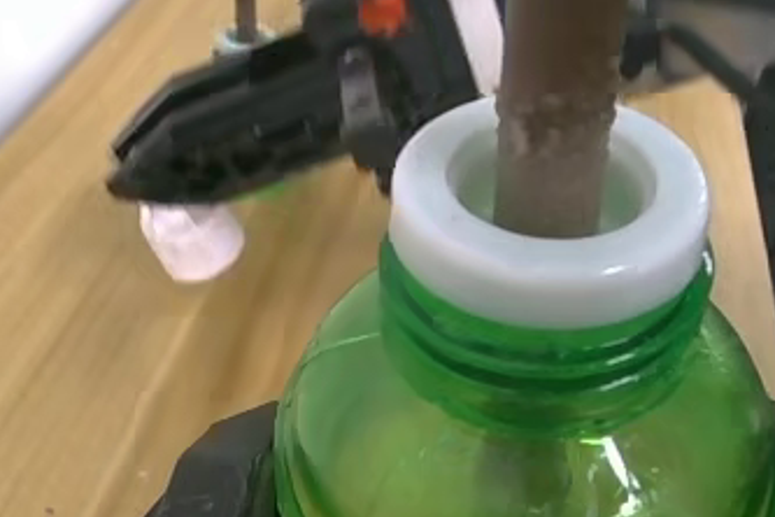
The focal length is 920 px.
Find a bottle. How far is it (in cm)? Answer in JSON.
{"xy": [534, 499], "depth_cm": 6.6}
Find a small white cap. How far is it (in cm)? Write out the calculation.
Position in the image: (196, 243)
Edge pixels: (150, 244), (243, 244)
Size in pixels = 243 - 150 = 93 px
True size ≈ 2.9 cm
Distance from the camera = focal length * true size / size in pixels = 920 * 2.9 / 93 = 28.7 cm
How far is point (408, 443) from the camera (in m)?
0.068
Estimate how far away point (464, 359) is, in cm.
6.4
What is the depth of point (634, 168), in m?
0.068
